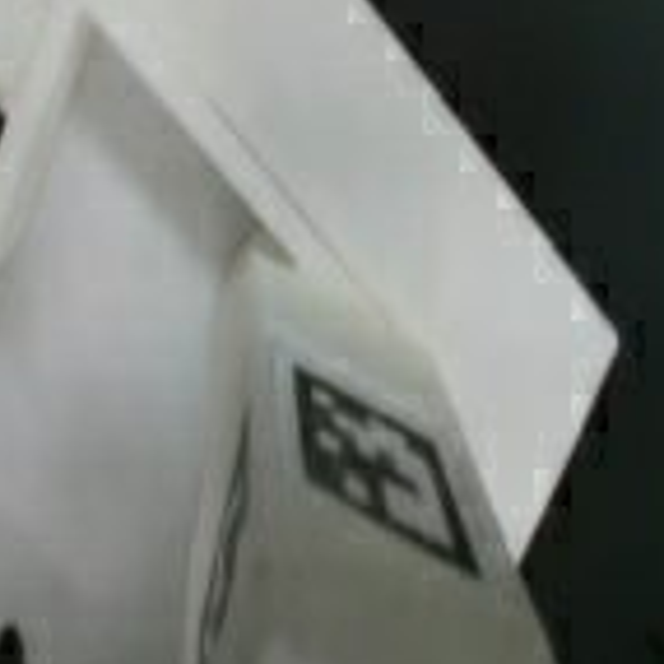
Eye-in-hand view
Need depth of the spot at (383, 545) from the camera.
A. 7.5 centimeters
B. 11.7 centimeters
A.
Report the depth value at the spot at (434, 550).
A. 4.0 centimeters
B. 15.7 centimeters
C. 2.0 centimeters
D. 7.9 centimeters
D.
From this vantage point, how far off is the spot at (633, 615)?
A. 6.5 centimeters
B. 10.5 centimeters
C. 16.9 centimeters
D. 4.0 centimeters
C.
